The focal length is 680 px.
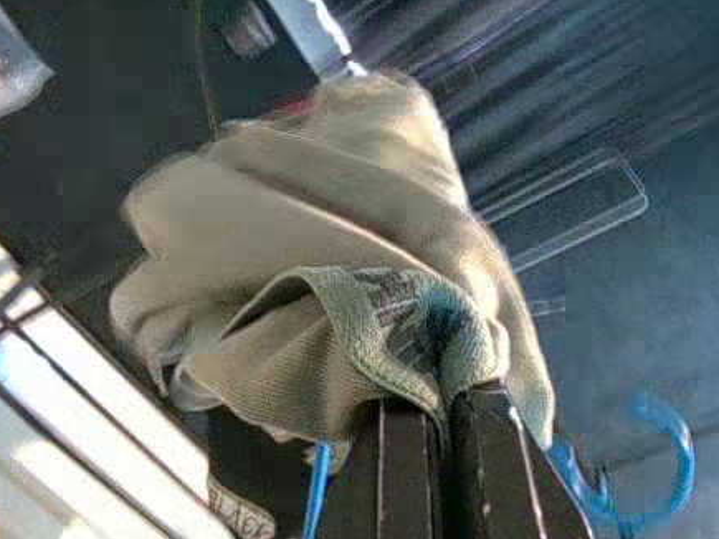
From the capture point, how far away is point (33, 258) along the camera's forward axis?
125.5 centimetres

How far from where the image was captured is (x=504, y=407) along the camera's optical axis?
3.26 inches

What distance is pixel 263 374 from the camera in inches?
4.06

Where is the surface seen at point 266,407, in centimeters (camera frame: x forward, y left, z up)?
(9.9, 1.4, -2.0)

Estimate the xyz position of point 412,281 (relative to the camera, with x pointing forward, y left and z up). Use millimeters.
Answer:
(105, -8, -2)

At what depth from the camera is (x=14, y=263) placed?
122.4cm

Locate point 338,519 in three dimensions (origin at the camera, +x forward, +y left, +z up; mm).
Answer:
(70, 2, -27)

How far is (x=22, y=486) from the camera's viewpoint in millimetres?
1106

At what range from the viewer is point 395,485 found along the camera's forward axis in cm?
7.5

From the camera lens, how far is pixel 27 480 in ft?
3.670

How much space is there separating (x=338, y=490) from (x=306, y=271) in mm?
42

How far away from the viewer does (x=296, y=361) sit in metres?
0.102

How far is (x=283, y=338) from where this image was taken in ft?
0.355
